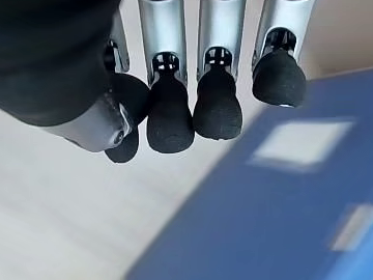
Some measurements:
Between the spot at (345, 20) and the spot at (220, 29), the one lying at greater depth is the spot at (345, 20).
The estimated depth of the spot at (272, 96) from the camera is 0.12 m.
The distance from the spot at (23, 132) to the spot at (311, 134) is 0.30 m.
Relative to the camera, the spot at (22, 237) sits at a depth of 0.34 m.
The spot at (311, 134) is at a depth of 0.35 m.
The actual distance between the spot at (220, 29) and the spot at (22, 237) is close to 0.32 m.
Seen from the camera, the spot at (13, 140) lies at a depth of 0.33 m.
